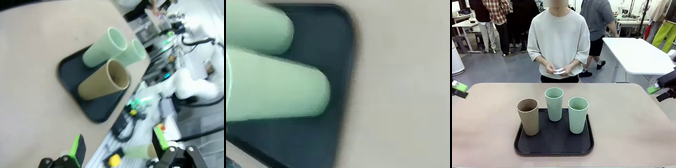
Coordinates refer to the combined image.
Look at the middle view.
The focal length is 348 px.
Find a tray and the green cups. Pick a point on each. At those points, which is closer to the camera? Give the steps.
Tray: pixel (316, 145), depth ≈ 49.3 cm
Green cups: pixel (263, 84), depth ≈ 38.7 cm
Comparison: 38.7 < 49.3
Closer: green cups
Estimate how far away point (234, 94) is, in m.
0.358
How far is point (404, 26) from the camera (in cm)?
38.7
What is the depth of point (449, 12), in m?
0.346
